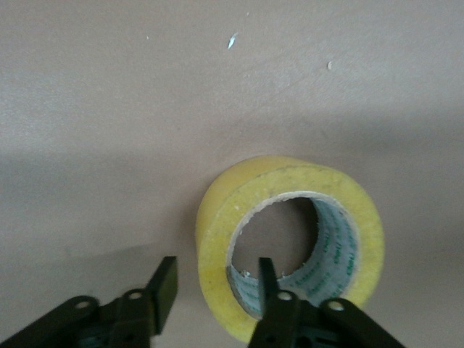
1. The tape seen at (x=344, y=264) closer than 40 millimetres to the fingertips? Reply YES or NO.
NO
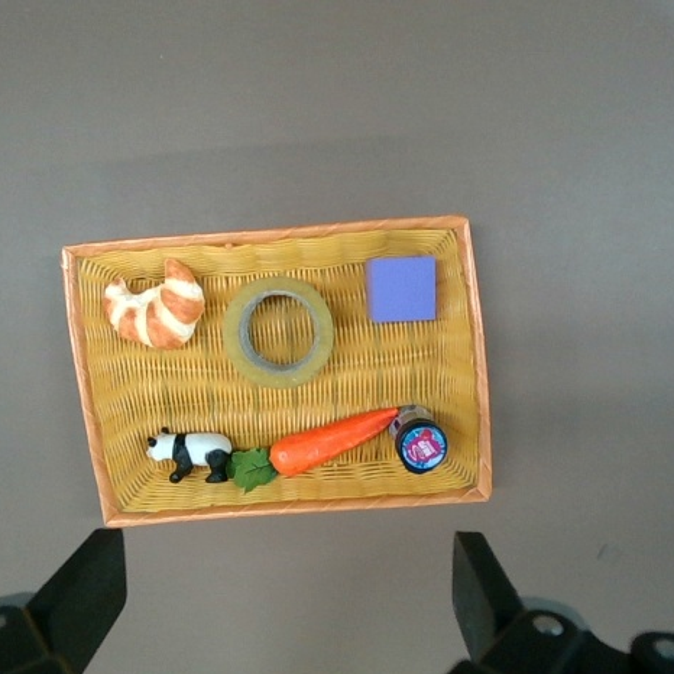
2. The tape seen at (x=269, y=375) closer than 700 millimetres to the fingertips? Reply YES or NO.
YES
